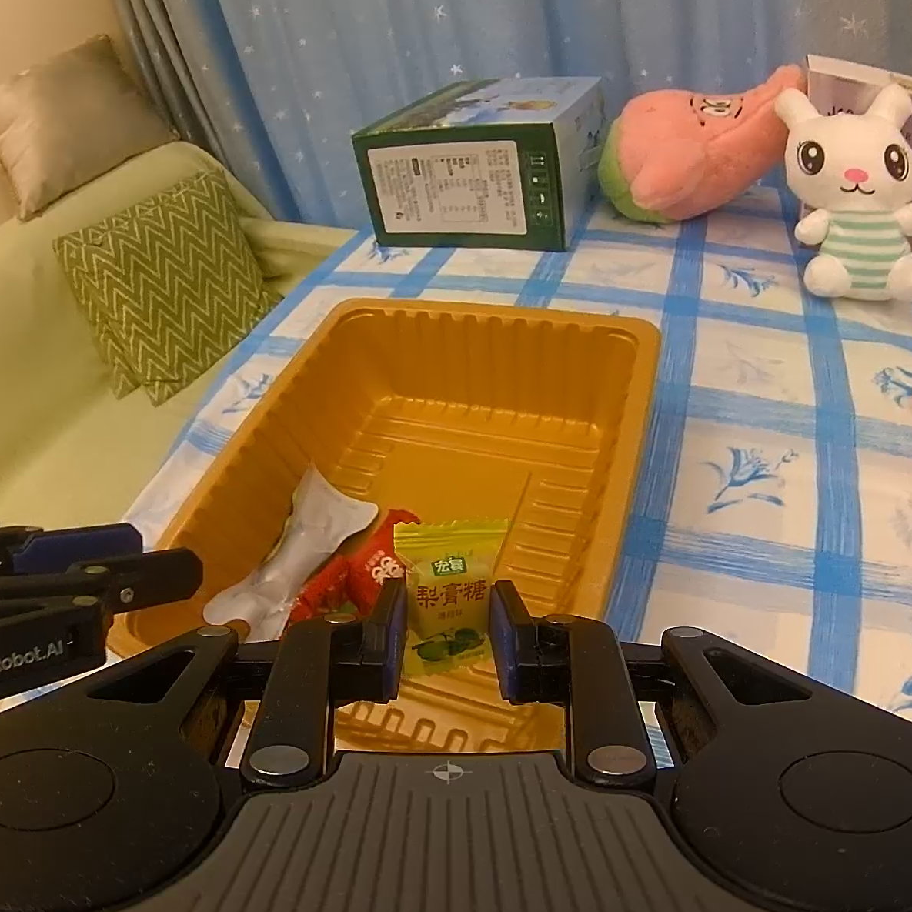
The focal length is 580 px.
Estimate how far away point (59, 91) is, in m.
0.918
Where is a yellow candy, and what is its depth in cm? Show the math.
Position in the image: (449, 594)
Edges: (451, 522), (465, 666)
Size in pixels = sqrt((465 - 451)^2 + (666 - 522)^2) = 145 px
Actual size ≈ 3.7 cm
Distance = focal length * actual size / size in pixels = 580 * 3.7 / 145 = 14.8 cm
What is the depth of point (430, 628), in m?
0.138
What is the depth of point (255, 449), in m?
0.314
